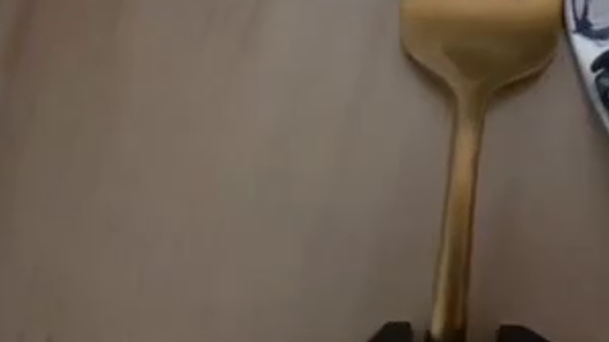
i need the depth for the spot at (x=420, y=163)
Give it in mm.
103 mm

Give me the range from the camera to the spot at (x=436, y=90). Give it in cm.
10.4 cm

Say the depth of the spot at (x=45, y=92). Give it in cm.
11.6 cm

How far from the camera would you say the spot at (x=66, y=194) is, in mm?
114 mm

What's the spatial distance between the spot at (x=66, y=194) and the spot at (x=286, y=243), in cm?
3.7 cm

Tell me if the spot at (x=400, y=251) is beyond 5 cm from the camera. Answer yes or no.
Yes

